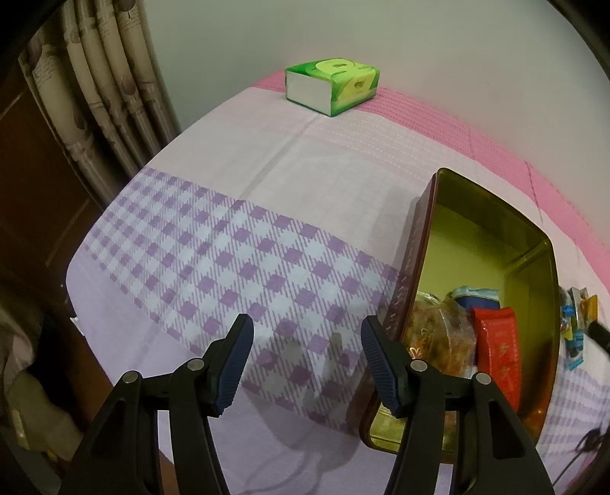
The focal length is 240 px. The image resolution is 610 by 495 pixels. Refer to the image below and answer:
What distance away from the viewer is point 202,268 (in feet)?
0.60

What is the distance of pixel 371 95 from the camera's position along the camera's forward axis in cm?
32.3

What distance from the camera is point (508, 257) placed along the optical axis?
197 millimetres

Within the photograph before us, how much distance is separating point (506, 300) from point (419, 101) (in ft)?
1.29

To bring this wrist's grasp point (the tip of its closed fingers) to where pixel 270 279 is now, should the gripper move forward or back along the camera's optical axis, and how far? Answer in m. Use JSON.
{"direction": "forward", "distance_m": 0.047}

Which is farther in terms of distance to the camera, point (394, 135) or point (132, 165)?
point (132, 165)

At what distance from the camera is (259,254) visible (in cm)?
18.8

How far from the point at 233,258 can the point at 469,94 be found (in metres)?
0.49

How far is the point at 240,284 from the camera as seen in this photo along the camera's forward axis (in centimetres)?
17.6

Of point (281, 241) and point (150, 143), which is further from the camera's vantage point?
point (150, 143)

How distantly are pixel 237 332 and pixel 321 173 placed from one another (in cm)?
18.9

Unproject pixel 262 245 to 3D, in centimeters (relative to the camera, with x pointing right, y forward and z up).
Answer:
(-3.6, 19.2, 1.0)

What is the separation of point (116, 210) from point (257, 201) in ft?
0.61

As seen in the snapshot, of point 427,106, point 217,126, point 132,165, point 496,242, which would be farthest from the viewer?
point 132,165

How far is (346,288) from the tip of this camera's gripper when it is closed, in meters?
0.06

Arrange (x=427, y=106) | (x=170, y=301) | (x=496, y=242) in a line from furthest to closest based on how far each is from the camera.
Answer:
1. (x=427, y=106)
2. (x=496, y=242)
3. (x=170, y=301)

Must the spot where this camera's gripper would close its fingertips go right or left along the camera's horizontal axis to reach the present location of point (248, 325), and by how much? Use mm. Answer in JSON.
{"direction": "left", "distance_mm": 28}

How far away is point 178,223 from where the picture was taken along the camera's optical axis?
205mm

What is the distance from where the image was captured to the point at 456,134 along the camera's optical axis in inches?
12.06

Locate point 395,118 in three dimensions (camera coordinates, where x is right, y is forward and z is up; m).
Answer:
(0.141, 0.306, 0.222)

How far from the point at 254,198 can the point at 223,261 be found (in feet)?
0.23

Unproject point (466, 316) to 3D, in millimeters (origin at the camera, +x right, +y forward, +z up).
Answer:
(120, 141, -44)

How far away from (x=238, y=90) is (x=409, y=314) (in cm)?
68.3

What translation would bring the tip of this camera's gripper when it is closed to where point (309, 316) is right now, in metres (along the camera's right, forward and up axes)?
(0.003, 0.035, -0.008)

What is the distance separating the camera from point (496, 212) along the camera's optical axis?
18.4cm

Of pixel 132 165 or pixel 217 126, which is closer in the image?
pixel 217 126

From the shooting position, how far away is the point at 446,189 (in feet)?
0.66
